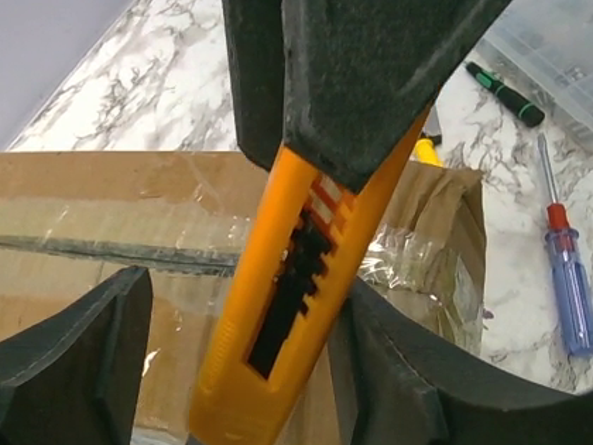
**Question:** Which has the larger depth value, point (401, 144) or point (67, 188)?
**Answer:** Point (67, 188), I'd say.

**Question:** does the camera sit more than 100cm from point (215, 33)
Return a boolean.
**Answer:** False

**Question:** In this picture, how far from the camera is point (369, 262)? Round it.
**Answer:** 24cm from the camera.

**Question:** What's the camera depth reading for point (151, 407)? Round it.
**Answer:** It's about 23cm away.

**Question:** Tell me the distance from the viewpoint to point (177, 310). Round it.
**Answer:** Depth: 24cm.

